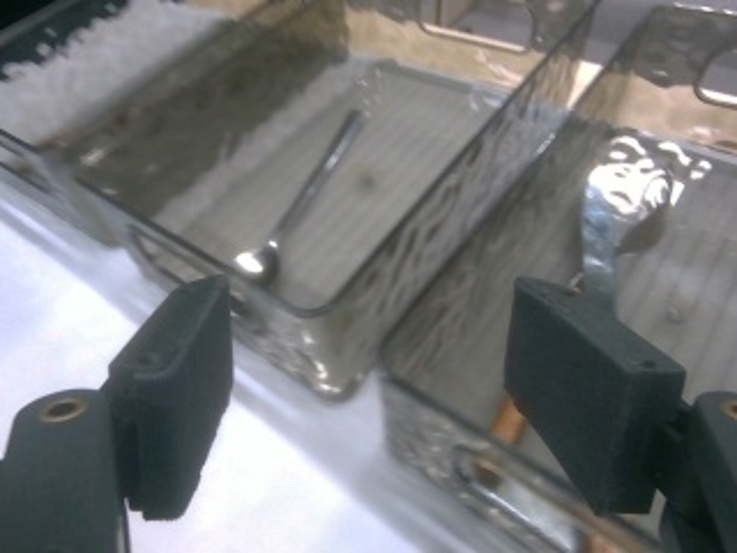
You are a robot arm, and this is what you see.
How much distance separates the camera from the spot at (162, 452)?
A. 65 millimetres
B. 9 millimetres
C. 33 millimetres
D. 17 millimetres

A.

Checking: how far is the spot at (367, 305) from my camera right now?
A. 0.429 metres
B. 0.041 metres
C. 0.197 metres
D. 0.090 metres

C.

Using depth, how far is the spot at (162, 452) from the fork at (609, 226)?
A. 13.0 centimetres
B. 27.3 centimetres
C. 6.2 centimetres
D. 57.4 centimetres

B.

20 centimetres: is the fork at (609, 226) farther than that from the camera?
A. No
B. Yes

B.

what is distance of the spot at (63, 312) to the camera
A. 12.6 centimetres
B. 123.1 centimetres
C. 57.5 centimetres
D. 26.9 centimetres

D.

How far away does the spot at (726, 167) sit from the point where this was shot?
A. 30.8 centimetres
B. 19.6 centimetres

A.

